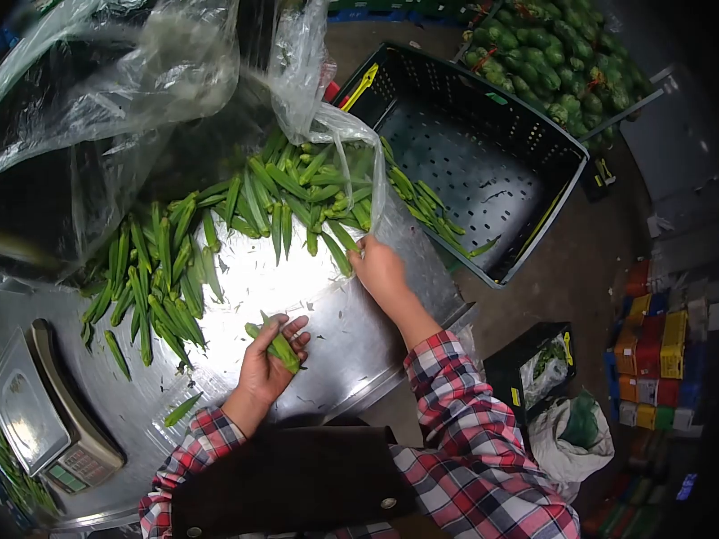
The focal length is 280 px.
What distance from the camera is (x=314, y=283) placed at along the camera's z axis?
461 millimetres

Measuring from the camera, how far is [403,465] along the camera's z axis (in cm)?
22.1

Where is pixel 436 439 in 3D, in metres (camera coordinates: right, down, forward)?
(0.103, 0.223, 0.304)

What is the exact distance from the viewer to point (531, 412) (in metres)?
1.172

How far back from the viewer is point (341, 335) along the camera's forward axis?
46.0cm

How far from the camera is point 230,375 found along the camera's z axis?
39.8cm

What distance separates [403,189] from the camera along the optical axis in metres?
0.824

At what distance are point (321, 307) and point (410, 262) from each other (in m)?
0.191

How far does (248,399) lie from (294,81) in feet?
1.394

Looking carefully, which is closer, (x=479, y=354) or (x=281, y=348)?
(x=281, y=348)

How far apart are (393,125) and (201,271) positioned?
746mm

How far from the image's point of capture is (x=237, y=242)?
436 mm

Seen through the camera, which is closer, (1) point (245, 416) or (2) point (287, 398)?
(1) point (245, 416)

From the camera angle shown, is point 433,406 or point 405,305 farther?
point 405,305

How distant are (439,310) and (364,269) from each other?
0.644 ft

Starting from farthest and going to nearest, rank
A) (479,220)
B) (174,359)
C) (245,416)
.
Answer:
(479,220) > (174,359) > (245,416)

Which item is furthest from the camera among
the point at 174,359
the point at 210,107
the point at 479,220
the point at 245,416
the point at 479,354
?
the point at 479,354

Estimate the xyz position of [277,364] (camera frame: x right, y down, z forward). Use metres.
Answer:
(-0.116, 0.135, 0.366)

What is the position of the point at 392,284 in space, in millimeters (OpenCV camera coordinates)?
(47, 21, 396)

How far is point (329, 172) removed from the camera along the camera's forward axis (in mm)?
439

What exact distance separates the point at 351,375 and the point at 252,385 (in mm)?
183

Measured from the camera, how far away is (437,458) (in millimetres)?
206

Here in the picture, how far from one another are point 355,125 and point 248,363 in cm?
37.7
